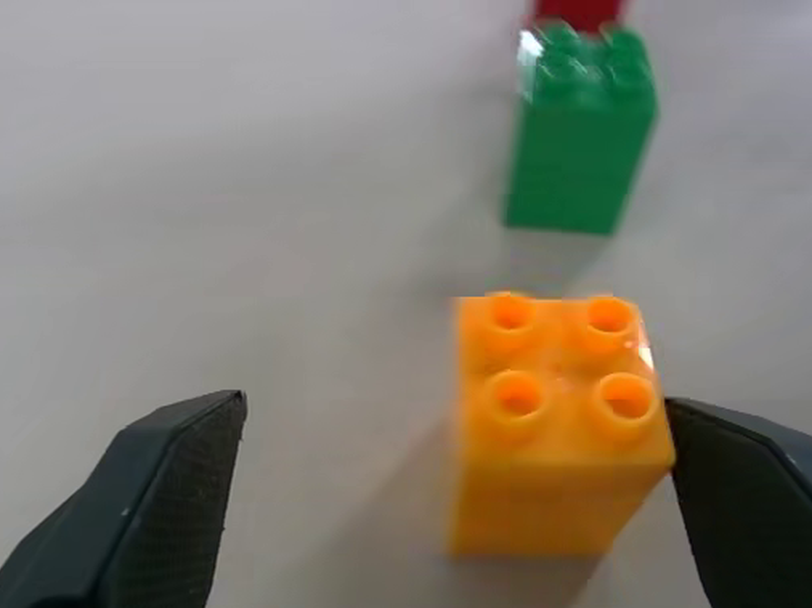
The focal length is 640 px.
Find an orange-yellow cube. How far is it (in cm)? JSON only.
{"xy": [556, 422], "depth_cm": 9.8}
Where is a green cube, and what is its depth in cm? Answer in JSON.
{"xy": [581, 133], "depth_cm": 16.0}
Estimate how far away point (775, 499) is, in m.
0.071
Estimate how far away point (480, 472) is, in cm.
9.9
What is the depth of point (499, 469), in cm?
9.8
